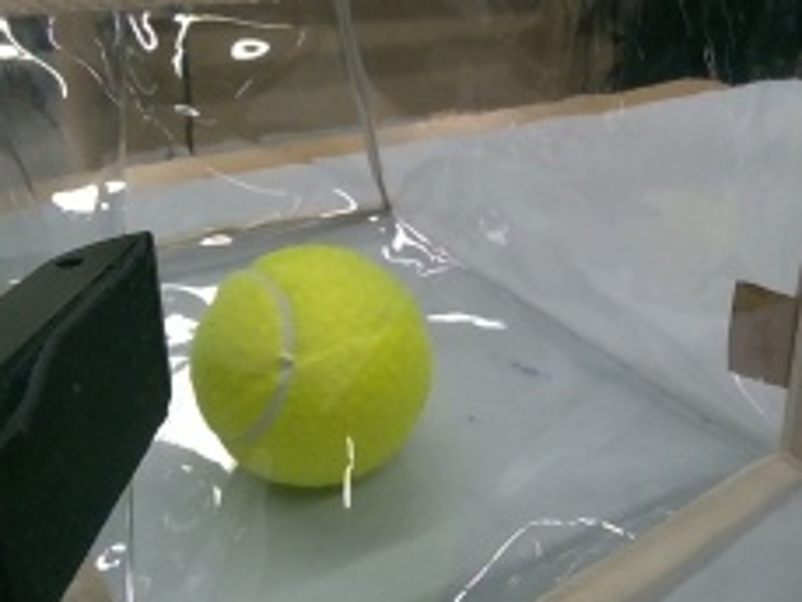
Relative to the camera, the ball sits at a depth of 200 millimeters.
Side to side, the width of the ball is about 67 millimeters.
